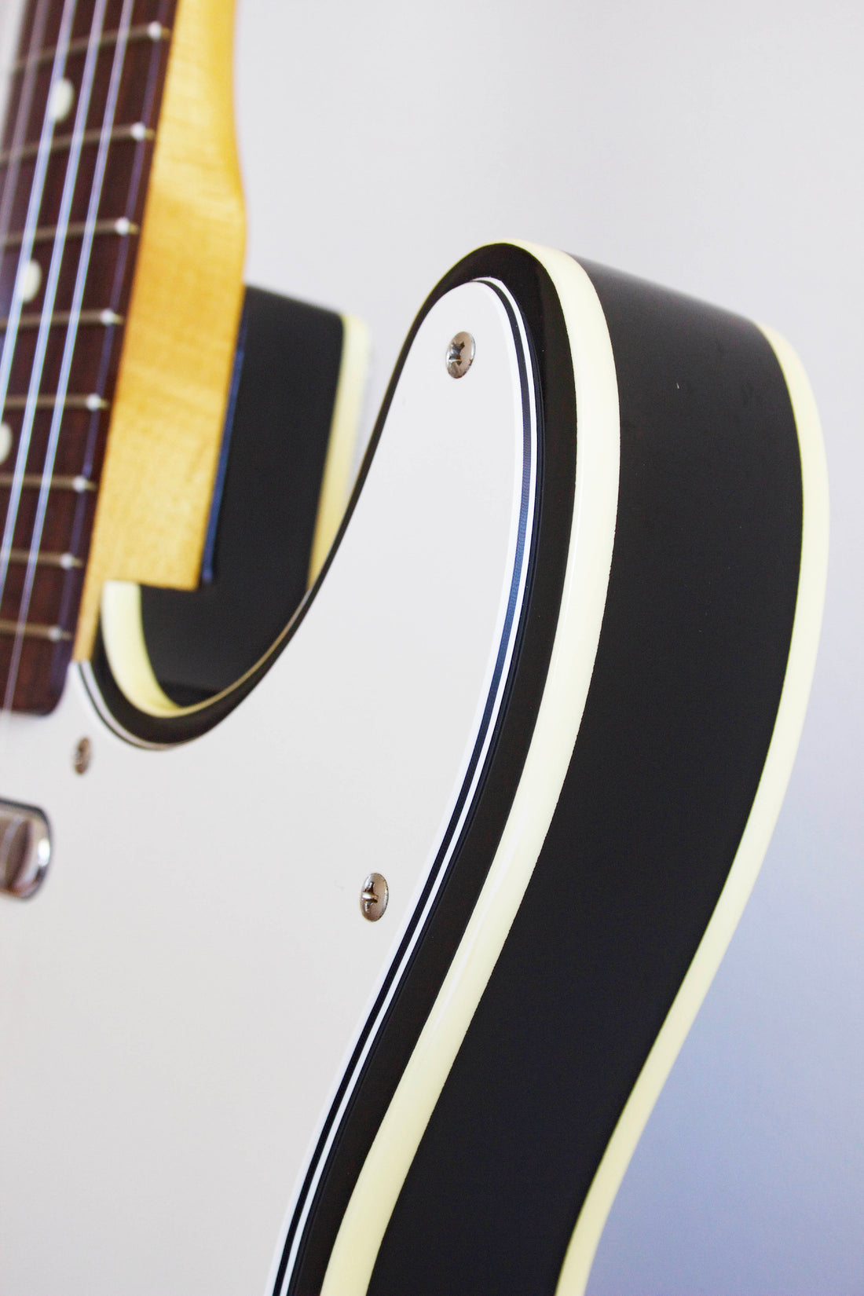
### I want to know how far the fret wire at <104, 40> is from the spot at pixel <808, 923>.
11.1 inches

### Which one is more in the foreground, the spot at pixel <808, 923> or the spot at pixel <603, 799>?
The spot at pixel <603, 799>

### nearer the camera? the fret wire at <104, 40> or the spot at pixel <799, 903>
The fret wire at <104, 40>

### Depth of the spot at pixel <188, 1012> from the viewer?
12.8 inches

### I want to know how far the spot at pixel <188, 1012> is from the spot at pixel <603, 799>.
3.8 inches

